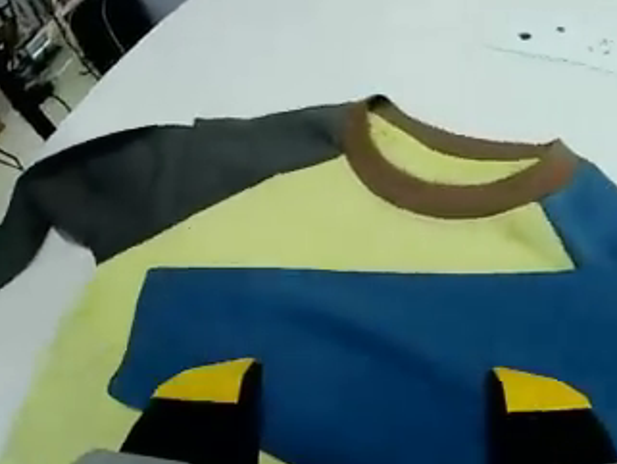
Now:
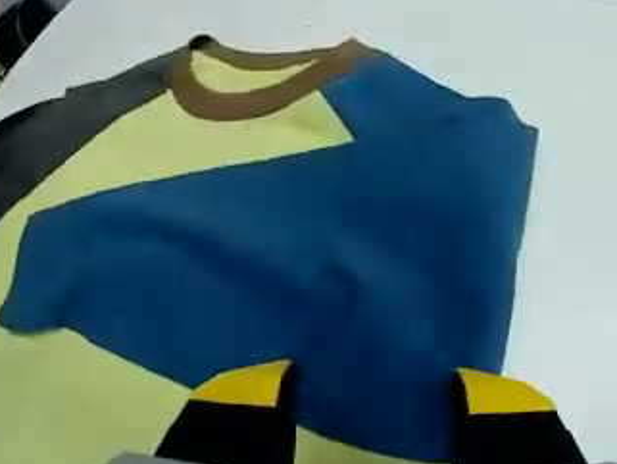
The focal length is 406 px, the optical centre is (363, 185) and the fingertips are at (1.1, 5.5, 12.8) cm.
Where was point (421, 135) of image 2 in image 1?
out of view
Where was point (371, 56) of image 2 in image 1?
[583, 167]
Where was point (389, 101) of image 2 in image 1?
[605, 225]
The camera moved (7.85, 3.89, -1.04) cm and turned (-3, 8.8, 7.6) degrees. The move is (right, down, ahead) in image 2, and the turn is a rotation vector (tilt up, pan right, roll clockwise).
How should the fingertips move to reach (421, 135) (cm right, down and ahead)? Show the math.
Match in image 1: out of view, so can't triangulate
Depth by eye: about 18.6 cm
Right of the camera = (x - centre x) * depth / focal length = (421 - 363) * 18.6 / 406 = 2.7 cm
Down from the camera = (y - centre y) * depth / focal length = (135 - 185) * 18.6 / 406 = -2.3 cm
From the fingertips = (right, down, depth) - fingertips = (2.7, -2.3, 18.6) - (1.1, 5.5, 12.8) = (1.6, -7.8, 5.8) cm
Would the fingertips close on that exact spot? no
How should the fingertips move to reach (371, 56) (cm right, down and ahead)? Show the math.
Match in image 1: (583, 167)
Lens distortion: too large to triangulate
Depth by eye: about 22.1 cm
Right of the camera: about 0.5 cm
Down from the camera: about -7.3 cm
From the fingertips = (right, down, depth) - fingertips = (0.5, -7.3, 22.1) - (1.1, 5.5, 12.8) = (-0.6, -12.8, 9.3) cm
Would the fingertips close on that exact spot? no
